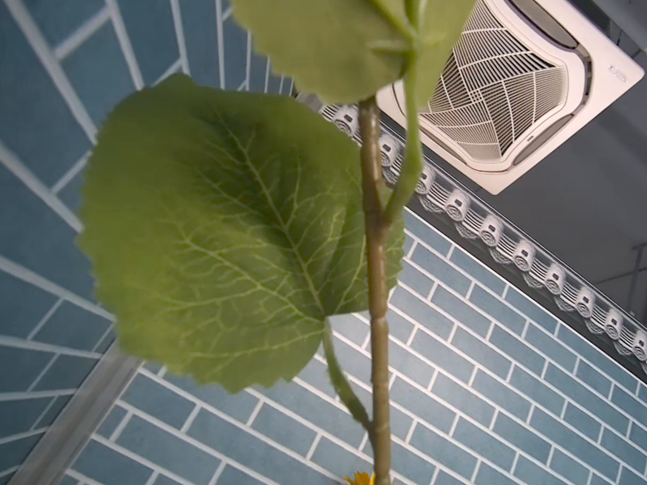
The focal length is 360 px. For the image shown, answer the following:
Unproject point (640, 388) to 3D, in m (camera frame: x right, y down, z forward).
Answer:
(0.632, 0.268, 0.594)

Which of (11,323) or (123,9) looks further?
(11,323)

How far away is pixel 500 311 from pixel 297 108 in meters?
0.607

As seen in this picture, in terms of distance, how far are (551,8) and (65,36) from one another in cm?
163.9

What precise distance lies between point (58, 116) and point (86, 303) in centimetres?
18.0

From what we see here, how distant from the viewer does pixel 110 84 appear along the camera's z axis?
241 millimetres

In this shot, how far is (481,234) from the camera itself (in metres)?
0.628

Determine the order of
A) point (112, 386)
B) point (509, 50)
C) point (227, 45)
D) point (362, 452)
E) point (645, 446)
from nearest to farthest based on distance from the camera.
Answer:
point (227, 45) < point (112, 386) < point (362, 452) < point (645, 446) < point (509, 50)

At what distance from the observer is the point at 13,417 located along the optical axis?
0.335 meters

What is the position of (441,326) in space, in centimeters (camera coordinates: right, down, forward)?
(19.7, 13.2, 56.2)

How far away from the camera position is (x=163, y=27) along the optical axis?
10.12 inches

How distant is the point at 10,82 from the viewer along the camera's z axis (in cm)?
18.9

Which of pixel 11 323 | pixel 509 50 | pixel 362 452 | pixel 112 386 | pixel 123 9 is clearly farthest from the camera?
pixel 509 50

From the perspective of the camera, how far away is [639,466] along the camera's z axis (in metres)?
0.544

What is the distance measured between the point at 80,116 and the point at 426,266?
48.2cm

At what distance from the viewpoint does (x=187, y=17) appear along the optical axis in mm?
271

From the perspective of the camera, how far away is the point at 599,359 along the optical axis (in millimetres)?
596

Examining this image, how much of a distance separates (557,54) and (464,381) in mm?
1425

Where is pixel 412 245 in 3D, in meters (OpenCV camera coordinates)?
(0.154, 0.007, 0.598)

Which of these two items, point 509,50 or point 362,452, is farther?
point 509,50

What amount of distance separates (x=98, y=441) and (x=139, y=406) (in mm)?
52

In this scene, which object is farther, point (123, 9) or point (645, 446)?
point (645, 446)

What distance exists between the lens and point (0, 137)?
19.7 centimetres
